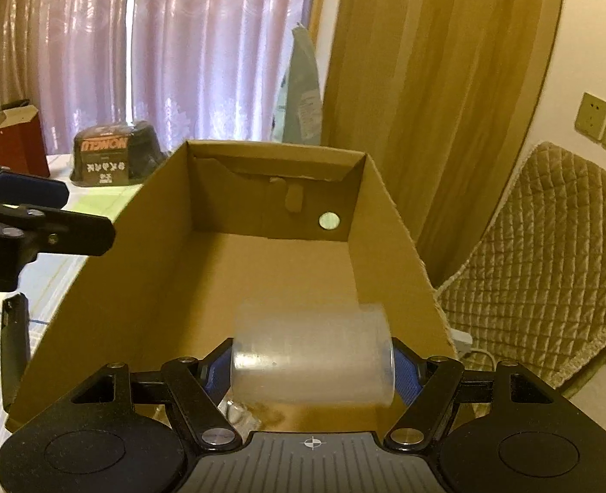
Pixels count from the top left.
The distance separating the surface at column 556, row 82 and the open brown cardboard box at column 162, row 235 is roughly 82.3 centimeters.
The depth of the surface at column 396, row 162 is 67.2 centimeters.
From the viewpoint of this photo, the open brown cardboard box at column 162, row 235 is 30.1 centimeters away.
